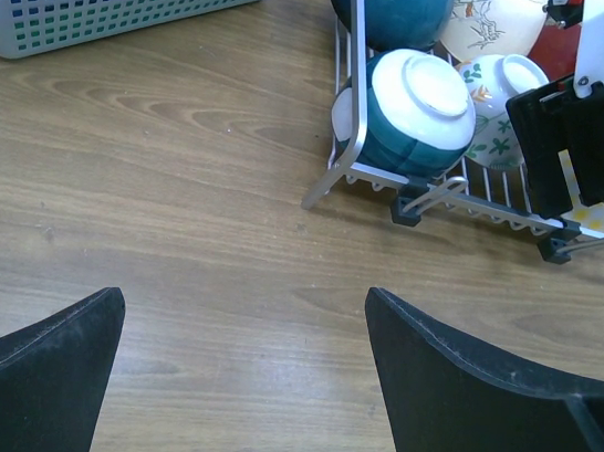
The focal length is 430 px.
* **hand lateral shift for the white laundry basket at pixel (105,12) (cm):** left 11.5
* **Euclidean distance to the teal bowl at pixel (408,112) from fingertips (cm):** 22.6
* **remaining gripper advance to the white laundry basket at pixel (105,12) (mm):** 271
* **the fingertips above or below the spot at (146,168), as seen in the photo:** below
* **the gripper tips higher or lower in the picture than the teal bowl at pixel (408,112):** lower
